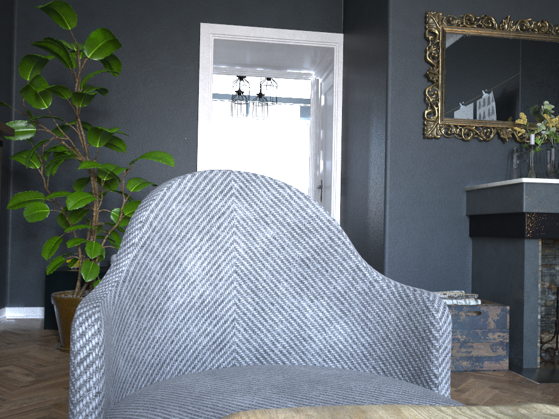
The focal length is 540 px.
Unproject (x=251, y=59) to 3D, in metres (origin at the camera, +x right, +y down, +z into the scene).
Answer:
(-0.25, -1.36, 4.91)

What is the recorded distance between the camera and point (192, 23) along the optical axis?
4.23 meters

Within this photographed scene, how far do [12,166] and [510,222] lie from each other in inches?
135

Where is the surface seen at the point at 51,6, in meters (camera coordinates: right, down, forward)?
(-1.23, -1.09, 2.94)

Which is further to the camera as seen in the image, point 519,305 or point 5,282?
point 5,282

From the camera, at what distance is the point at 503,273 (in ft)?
9.58

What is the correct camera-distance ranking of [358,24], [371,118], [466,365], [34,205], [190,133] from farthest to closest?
[190,133], [358,24], [371,118], [34,205], [466,365]

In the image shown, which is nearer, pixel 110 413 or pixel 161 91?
pixel 110 413

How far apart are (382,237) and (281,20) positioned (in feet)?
6.85

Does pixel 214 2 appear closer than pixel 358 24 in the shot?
No

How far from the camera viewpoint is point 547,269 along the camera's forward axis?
330 centimetres

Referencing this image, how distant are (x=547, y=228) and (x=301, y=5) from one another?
2669 mm

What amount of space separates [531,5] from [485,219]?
143 cm

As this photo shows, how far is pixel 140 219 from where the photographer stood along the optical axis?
972 millimetres

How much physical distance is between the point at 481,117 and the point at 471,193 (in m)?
0.48

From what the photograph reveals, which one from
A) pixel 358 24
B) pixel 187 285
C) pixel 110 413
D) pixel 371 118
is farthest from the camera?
pixel 358 24

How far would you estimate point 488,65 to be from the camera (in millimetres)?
3312

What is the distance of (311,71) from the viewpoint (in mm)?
5233

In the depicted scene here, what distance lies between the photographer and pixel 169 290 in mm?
1012

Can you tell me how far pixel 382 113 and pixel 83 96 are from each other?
174 cm

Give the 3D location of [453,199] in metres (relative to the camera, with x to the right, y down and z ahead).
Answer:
(1.07, -0.06, 3.27)

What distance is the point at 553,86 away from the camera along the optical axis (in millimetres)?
3366

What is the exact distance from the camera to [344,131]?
4.25 metres
